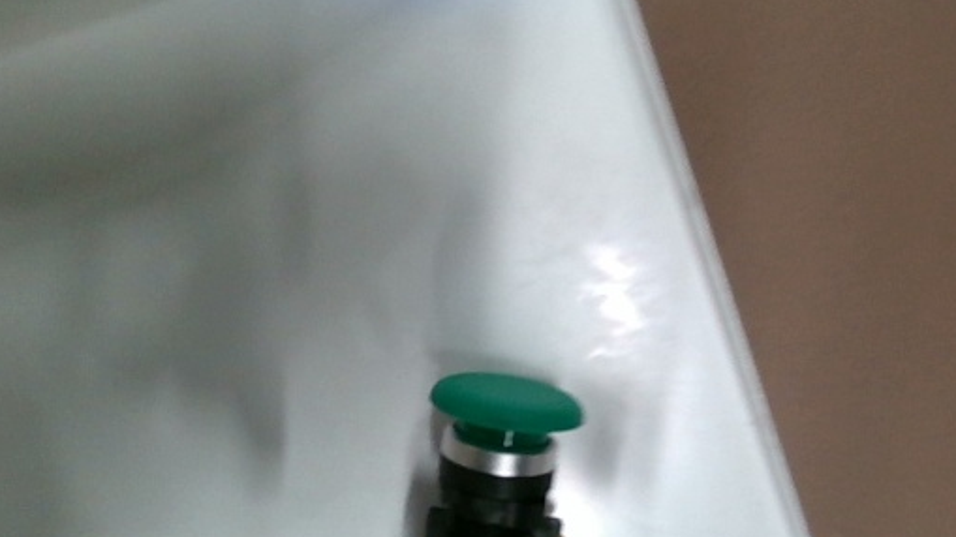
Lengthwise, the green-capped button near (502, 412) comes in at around 4 cm.
